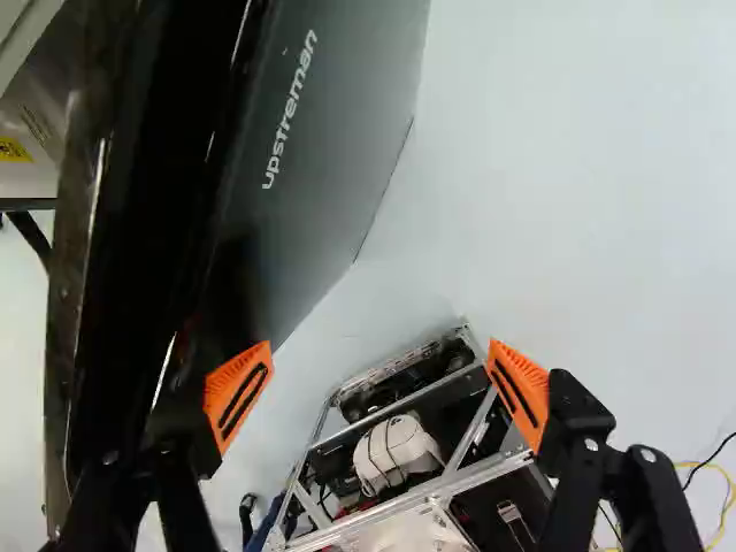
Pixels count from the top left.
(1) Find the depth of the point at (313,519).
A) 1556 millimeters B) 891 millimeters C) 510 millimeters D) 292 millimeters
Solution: C
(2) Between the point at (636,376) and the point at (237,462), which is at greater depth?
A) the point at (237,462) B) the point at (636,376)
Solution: A
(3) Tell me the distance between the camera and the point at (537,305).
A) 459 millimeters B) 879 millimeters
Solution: B
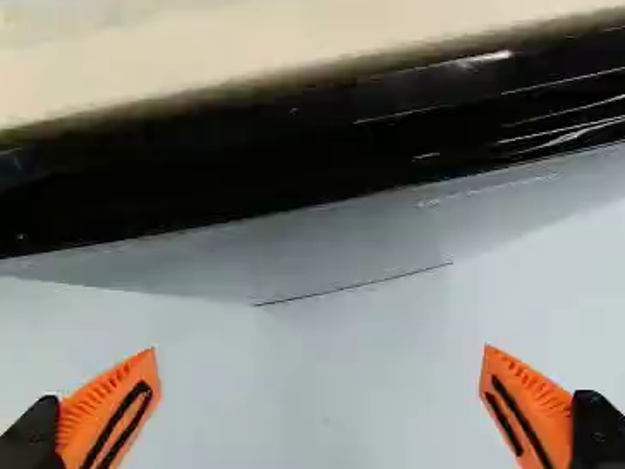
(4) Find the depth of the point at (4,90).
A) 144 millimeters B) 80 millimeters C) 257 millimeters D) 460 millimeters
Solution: A
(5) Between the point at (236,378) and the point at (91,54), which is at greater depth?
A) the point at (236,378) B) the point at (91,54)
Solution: A
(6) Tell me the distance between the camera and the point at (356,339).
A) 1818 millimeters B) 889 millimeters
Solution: B
